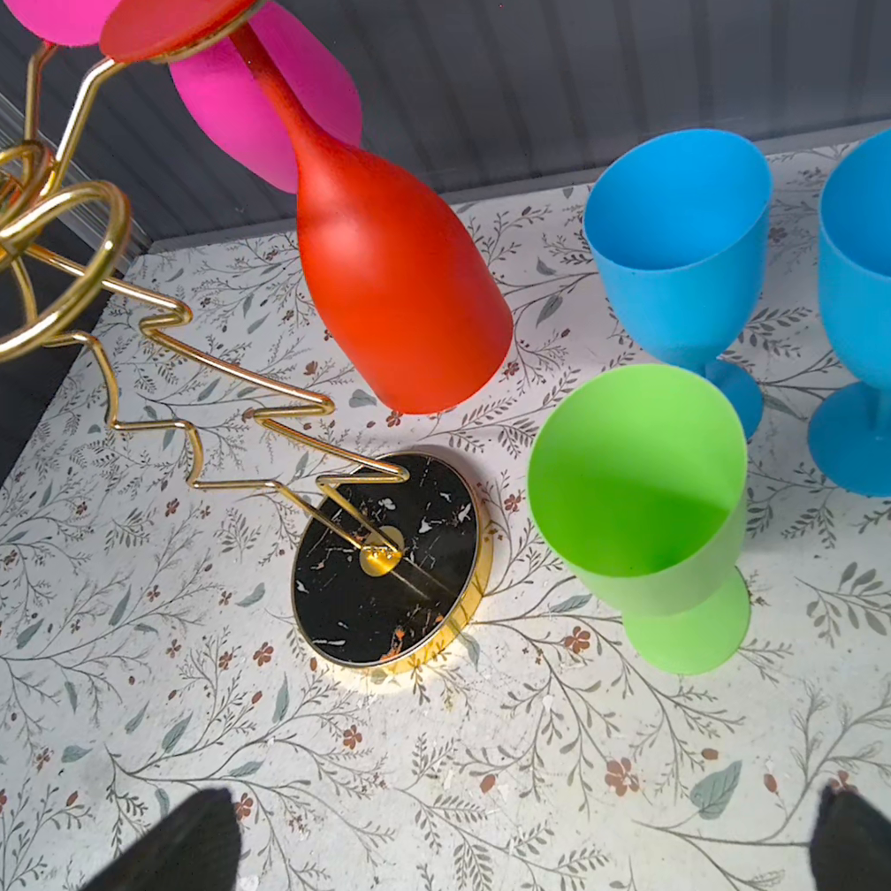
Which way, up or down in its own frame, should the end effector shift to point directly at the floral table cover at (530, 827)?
down

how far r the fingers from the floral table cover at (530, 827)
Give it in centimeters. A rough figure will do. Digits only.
27

